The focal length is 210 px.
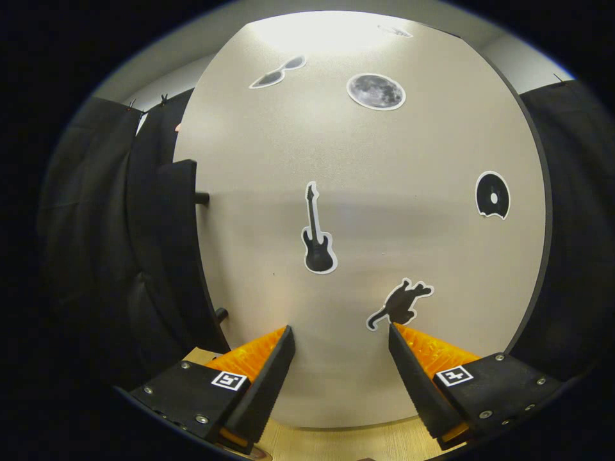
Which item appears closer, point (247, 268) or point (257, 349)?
point (257, 349)

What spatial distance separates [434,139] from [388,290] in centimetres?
13.4

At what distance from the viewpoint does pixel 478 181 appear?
11.5 cm

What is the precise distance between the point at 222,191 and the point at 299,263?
80 millimetres

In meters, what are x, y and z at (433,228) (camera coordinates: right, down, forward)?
(0.087, -0.002, 0.123)

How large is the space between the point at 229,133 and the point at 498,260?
256mm

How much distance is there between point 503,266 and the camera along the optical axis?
4.65 inches

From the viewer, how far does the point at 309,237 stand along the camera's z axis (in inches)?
5.21

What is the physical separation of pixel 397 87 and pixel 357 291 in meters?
0.187

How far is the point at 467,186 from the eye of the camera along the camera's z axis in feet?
0.384

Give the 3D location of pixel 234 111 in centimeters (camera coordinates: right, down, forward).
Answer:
(-6.3, -10.8, 13.0)

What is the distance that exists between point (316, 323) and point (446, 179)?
155 mm

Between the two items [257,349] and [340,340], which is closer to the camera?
[257,349]

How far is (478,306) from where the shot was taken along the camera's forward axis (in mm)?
124

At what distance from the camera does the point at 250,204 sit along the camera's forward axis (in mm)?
135

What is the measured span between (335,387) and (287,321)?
0.107 metres

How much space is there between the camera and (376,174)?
0.407ft

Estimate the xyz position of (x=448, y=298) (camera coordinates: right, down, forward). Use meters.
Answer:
(0.111, 0.062, 0.126)

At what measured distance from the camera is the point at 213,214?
0.139 meters

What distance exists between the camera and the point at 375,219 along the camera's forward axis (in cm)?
12.7
